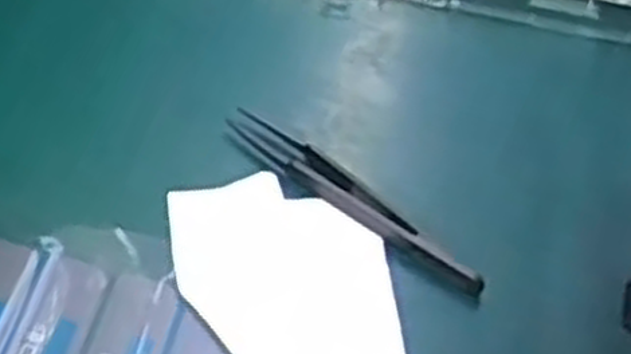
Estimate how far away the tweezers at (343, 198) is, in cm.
39.0
